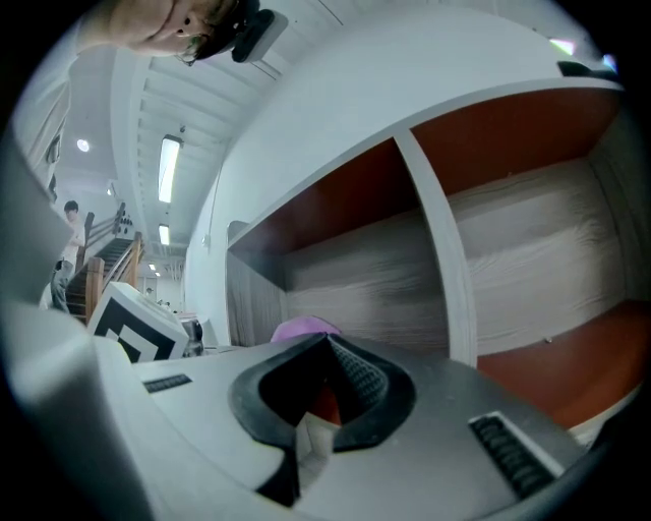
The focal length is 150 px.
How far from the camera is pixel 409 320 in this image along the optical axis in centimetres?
18.3

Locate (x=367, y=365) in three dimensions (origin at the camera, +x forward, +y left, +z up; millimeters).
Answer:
(64, -20, -54)

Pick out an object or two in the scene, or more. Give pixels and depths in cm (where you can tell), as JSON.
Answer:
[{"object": "cloth", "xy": [303, 329]}, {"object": "white divider", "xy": [439, 255], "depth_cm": 6.6}]

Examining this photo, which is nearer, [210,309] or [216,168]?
[210,309]

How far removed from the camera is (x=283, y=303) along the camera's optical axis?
0.331m

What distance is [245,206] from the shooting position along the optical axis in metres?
0.578

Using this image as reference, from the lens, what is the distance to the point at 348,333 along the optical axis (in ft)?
0.776

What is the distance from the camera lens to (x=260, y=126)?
659mm

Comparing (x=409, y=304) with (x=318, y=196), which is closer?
(x=318, y=196)

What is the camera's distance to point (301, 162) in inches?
14.56

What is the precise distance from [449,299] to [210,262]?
1244 mm

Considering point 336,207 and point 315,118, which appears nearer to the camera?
point 336,207

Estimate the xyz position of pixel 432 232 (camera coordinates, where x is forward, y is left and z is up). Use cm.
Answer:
(6.9, -5.5, 1.2)

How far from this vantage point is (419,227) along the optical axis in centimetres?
18.8

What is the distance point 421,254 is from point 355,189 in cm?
12.3

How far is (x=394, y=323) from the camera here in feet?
0.640

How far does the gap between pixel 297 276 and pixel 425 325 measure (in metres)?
0.252

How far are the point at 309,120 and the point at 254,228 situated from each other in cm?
42.0
